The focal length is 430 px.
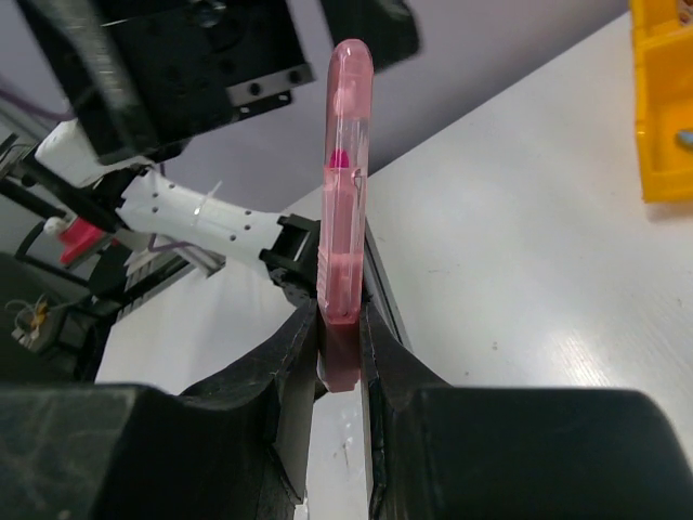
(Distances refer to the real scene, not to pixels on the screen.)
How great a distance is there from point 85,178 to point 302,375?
45.4cm

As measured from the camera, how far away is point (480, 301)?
1.535ft

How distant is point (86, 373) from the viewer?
7.793ft

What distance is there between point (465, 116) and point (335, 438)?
0.521m

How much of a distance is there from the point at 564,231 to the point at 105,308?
2770 millimetres

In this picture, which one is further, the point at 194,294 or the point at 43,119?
the point at 194,294

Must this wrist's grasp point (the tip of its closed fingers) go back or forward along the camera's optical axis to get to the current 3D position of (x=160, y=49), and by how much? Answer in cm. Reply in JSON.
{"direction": "forward", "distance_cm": 2.2}

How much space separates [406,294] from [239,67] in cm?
38.4

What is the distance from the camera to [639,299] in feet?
1.243

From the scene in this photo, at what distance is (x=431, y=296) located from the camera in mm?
509

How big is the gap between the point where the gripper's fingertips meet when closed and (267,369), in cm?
6.4

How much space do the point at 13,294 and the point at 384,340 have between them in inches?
110.39

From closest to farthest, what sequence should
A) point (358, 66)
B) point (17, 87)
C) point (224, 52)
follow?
point (358, 66), point (224, 52), point (17, 87)

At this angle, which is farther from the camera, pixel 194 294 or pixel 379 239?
pixel 194 294

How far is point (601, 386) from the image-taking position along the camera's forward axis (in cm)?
35.5

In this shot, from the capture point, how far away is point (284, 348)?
0.098 m

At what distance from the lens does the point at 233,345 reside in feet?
2.143

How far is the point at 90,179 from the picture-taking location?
1.480 feet

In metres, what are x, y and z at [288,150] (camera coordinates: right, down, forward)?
(-0.115, -0.182, 0.725)

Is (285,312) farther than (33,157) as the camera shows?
Yes

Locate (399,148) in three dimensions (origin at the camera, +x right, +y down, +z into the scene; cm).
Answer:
(7.6, -19.2, 75.9)

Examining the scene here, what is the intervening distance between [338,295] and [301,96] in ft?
1.975

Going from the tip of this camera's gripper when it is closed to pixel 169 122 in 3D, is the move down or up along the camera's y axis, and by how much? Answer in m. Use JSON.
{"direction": "up", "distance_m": 0.076}

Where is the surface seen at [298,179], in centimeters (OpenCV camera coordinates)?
(-10.4, -14.0, 76.8)

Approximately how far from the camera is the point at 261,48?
0.194m

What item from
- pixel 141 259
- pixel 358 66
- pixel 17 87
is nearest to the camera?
pixel 358 66

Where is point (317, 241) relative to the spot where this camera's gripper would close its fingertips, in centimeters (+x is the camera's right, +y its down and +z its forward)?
(-3.6, -3.6, 31.9)
